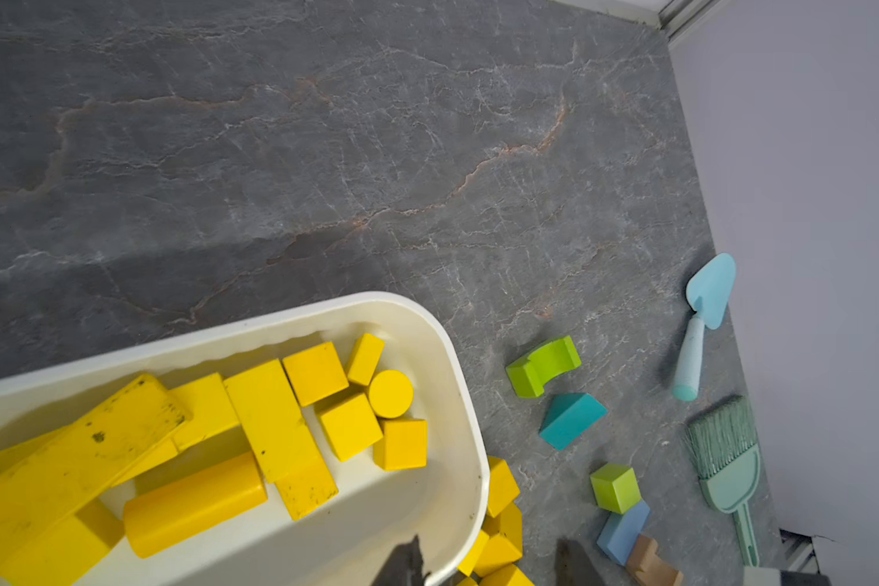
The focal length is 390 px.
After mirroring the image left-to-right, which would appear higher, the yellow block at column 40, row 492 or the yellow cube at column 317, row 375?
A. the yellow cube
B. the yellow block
A
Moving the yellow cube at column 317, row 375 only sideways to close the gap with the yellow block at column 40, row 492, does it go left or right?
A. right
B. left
B
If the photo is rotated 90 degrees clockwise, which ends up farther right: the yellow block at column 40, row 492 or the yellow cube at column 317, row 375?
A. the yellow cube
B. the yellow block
A
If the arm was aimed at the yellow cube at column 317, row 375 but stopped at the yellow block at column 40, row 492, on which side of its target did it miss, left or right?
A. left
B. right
A
